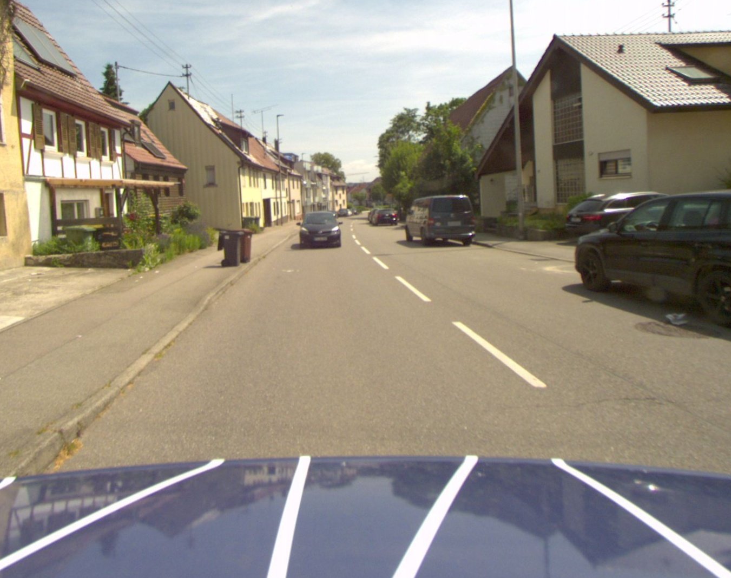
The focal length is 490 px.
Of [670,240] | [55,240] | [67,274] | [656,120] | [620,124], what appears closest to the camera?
[670,240]

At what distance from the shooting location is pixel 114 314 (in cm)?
746

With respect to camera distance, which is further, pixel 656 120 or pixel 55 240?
pixel 656 120

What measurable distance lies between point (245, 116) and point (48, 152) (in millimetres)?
34005

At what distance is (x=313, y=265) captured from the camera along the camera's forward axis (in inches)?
566

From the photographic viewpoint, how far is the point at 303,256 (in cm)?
1723

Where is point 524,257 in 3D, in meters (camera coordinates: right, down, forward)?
(4.79, -1.08, 15.90)

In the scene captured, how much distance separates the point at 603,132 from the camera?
767 inches

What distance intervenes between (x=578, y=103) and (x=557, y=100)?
1302 millimetres

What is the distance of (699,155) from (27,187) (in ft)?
69.7

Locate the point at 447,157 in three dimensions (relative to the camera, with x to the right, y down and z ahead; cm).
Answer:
(558, -925, 3439)

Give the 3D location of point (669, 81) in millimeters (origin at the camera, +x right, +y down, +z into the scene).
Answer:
(10699, -7435, 18014)

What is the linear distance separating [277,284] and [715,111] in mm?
15869

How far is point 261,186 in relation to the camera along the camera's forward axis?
119ft

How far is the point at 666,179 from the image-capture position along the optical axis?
17.9 m

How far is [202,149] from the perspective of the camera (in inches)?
1086

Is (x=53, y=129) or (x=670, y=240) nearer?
(x=670, y=240)

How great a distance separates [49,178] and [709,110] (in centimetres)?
2090

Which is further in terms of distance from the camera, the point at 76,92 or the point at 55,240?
the point at 76,92

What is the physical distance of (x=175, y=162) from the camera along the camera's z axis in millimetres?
25237

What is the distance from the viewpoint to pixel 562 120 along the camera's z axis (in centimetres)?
2237

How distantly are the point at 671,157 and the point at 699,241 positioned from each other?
1306 centimetres

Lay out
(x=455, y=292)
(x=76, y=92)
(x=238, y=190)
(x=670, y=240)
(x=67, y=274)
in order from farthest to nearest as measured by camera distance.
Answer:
(x=238, y=190), (x=76, y=92), (x=67, y=274), (x=455, y=292), (x=670, y=240)
